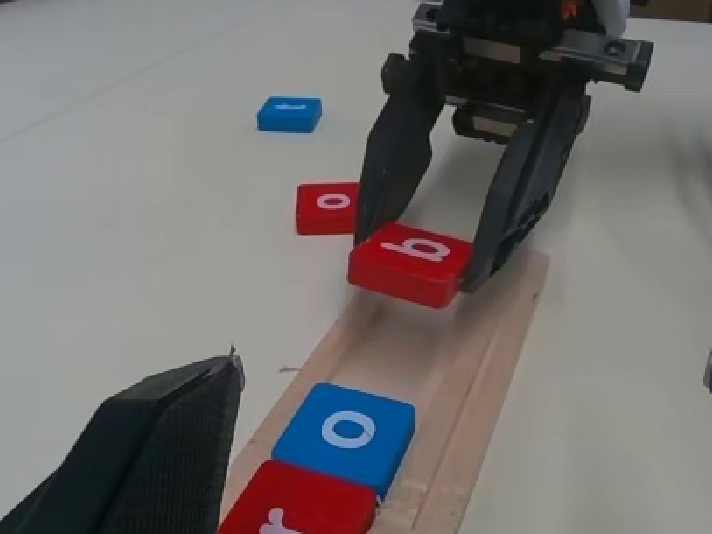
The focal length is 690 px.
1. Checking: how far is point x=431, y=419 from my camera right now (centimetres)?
Around 21.1 cm.
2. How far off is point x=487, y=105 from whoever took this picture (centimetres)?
Depth: 26.1 cm.
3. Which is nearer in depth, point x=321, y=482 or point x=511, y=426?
Should be point x=321, y=482.
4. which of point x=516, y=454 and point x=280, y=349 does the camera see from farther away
The farther one is point x=280, y=349.
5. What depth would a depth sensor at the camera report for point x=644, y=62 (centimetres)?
Around 22.2 cm.
